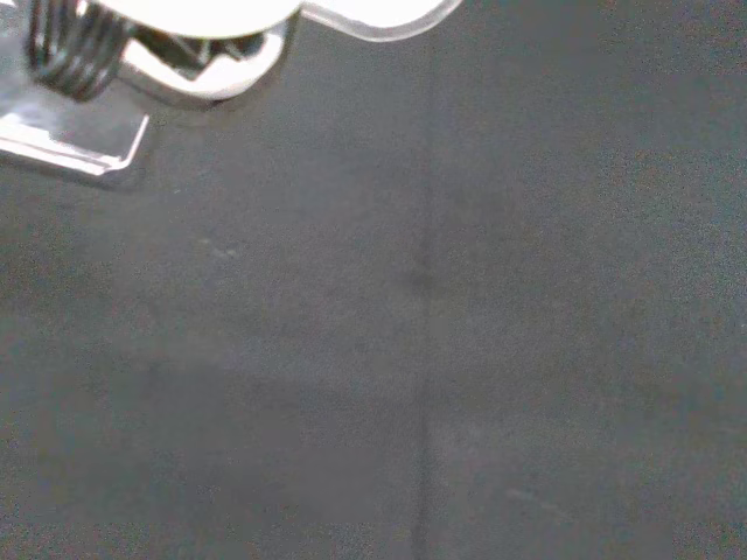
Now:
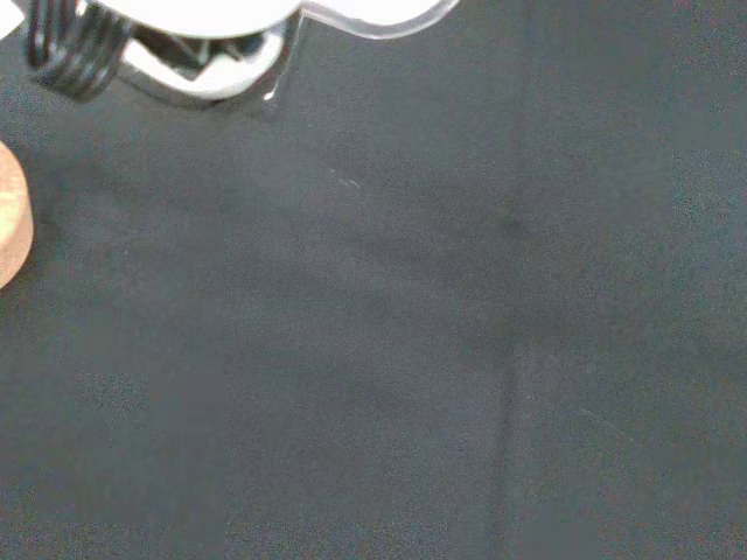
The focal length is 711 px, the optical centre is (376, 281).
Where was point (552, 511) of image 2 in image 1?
out of view
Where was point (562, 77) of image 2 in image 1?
[471, 114]
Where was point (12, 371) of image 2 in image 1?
out of view
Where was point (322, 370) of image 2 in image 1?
[191, 482]
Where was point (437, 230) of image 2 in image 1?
[333, 297]
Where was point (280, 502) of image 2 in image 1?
out of view
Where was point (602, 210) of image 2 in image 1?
[525, 255]
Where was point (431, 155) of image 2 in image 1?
[324, 213]
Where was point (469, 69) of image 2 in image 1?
[367, 114]
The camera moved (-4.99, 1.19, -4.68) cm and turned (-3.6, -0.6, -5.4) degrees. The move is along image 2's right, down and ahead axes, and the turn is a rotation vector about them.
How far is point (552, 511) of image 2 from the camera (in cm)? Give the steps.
In image 1: out of view, so can't triangulate
Depth by eye ~ 33.4 cm
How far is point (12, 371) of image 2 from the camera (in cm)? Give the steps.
In image 1: out of view, so can't triangulate
Depth by eye ~ 28.6 cm
